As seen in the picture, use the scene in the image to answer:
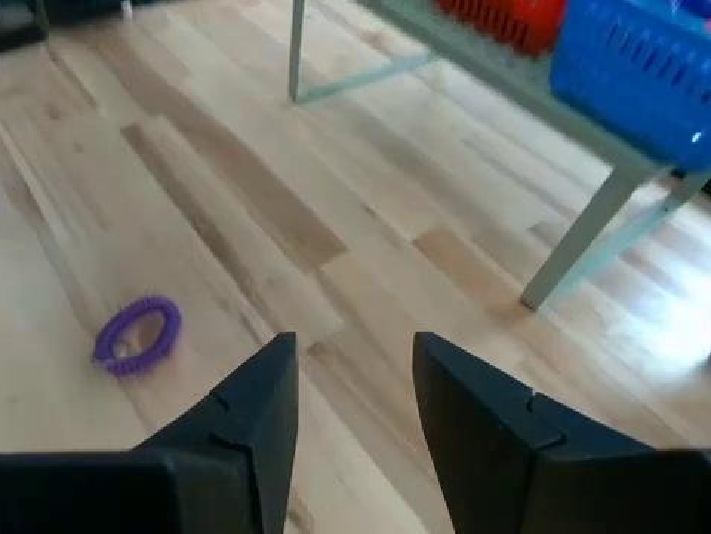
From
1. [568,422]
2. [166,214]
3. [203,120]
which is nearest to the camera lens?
[568,422]

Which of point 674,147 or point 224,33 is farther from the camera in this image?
point 224,33

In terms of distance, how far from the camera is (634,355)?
33.9 cm

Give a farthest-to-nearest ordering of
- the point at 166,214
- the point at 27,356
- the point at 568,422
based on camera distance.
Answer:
the point at 166,214
the point at 27,356
the point at 568,422

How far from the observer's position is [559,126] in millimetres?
270

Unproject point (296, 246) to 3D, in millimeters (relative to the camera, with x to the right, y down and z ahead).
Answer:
(-45, -15, 358)

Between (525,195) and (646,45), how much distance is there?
0.219 m

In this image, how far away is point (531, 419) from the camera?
0.223 feet

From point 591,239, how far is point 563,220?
0.453ft

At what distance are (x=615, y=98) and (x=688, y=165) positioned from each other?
4.6 cm

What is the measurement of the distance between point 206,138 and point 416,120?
0.681ft

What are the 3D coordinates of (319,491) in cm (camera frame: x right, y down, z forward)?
(-2.0, 12.0, 25.3)

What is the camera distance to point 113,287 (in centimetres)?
31.3

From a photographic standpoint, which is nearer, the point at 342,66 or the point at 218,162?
the point at 218,162

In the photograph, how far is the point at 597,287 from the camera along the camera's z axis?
0.375 metres

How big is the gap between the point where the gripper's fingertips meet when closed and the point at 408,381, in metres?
0.202

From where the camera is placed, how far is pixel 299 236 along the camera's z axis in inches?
14.38

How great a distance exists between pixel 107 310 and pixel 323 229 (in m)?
0.166

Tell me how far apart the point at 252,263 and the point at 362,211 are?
10.3 cm

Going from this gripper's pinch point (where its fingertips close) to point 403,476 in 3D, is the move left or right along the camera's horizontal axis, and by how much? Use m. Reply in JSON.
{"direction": "right", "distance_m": 0.024}

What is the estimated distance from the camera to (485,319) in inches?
13.43

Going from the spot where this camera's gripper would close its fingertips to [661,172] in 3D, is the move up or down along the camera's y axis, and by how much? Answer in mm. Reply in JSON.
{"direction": "up", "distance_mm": 65}

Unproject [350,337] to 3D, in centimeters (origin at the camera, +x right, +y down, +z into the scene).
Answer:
(-0.4, 4.6, 31.6)

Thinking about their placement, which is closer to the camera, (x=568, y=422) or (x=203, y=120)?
(x=568, y=422)

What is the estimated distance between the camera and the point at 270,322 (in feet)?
1.031

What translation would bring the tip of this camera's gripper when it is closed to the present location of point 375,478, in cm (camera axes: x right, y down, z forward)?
(0.8, 9.7, 15.2)

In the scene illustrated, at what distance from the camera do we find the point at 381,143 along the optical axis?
1.485 ft
